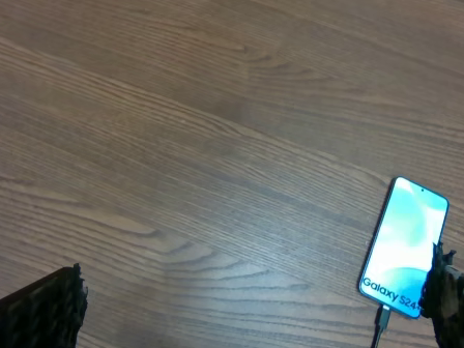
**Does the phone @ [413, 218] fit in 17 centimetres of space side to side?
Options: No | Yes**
Yes

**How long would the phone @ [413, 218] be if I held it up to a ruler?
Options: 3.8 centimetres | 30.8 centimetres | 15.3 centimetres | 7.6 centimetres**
15.3 centimetres

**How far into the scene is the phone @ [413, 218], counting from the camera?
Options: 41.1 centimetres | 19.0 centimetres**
41.1 centimetres

